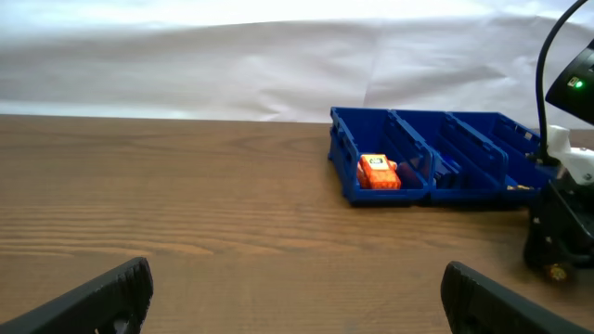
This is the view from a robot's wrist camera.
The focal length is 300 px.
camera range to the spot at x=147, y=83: 0.565 m.
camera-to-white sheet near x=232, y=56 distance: 0.548 m.
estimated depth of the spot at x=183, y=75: 0.563 m.
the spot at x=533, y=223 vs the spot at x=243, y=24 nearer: The spot at x=533, y=223.
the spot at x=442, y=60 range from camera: 0.579 m.
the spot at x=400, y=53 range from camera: 0.563 m.
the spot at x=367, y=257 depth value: 0.326 m.
